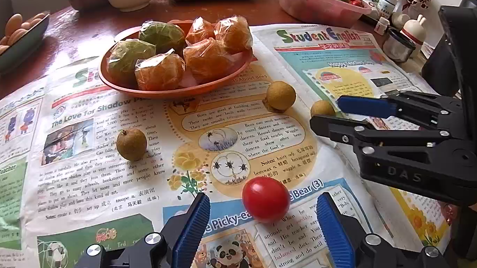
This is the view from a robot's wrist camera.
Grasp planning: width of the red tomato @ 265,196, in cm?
2.8
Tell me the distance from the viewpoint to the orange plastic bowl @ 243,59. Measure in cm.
19.1
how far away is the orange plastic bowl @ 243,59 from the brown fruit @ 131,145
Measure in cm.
12.6
